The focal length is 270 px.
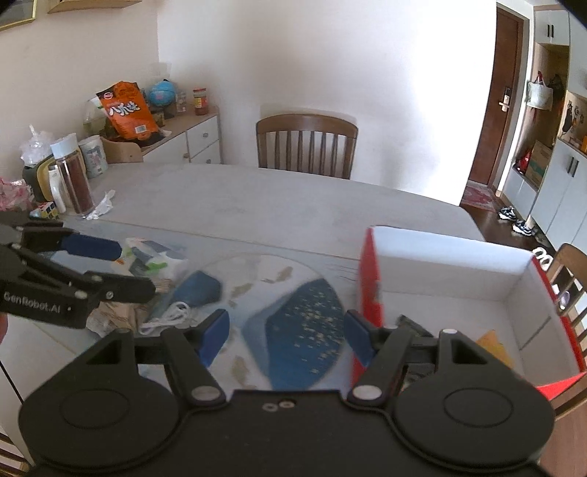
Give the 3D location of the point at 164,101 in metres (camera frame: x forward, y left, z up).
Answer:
(1.109, 0.615, 0.743)

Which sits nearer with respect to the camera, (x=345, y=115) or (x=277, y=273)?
(x=277, y=273)

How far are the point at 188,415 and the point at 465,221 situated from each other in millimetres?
674

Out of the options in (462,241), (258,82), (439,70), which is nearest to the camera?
(462,241)

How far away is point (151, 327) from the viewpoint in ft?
1.03

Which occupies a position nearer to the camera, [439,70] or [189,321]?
[189,321]

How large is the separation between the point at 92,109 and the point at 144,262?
823mm

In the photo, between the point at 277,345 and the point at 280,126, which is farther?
the point at 280,126

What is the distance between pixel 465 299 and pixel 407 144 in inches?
39.68

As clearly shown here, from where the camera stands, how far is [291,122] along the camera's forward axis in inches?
43.80

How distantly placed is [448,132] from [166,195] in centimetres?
120.3

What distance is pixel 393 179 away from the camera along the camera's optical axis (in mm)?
1269

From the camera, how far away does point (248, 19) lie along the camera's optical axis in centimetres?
90.3

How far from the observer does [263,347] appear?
12.38 inches

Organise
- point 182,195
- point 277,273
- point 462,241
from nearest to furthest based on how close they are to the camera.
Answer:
point 462,241
point 277,273
point 182,195

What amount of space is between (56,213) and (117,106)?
0.42m

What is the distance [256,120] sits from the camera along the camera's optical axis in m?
1.24

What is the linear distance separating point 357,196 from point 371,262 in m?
0.34

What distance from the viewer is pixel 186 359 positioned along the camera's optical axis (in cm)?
7.0

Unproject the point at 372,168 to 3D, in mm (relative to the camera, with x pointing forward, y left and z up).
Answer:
(1262, -417, 405)

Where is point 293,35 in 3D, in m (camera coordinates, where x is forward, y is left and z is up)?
(0.927, -0.026, 0.951)

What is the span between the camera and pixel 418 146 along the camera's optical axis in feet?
3.69

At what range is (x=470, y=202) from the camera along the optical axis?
2191 mm
